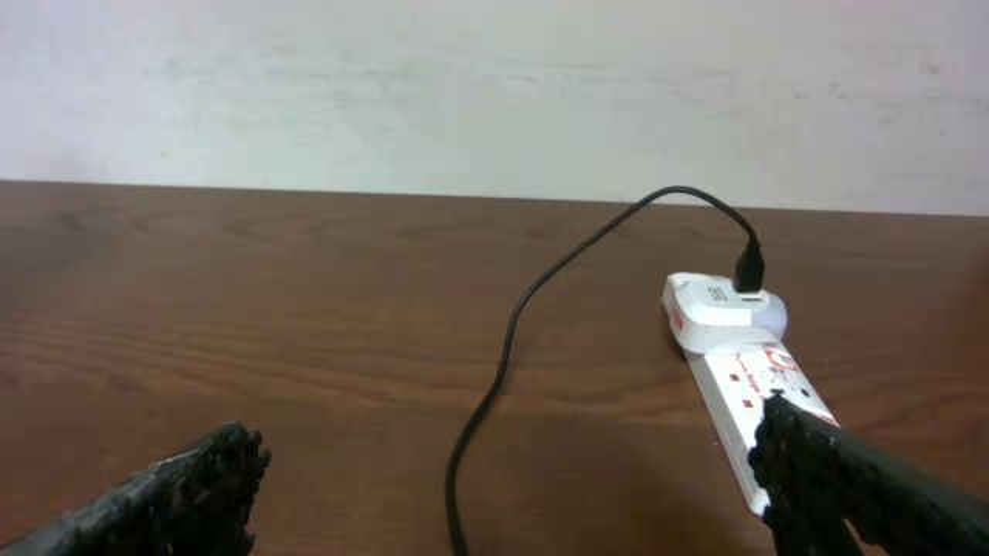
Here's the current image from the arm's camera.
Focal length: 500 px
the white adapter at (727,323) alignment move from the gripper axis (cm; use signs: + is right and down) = [15, 9]
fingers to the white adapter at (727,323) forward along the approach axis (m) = 0.21
